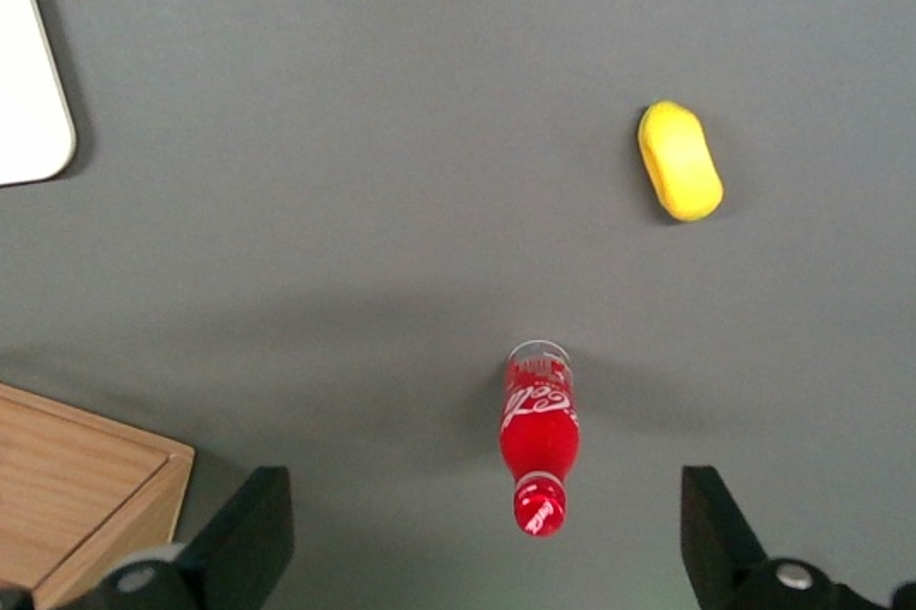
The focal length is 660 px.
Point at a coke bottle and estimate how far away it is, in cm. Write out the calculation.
Position in the image: (540, 430)
Edges: (499, 439), (580, 439)
Apparent size = 580 − 499 = 81 px
Real size ≈ 5.2 cm
Distance = focal length × real size ÷ apparent size = 660 × 5.2 ÷ 81 = 42.4 cm
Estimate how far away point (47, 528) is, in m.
0.429
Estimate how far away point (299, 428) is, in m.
0.548
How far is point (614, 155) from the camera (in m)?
0.491
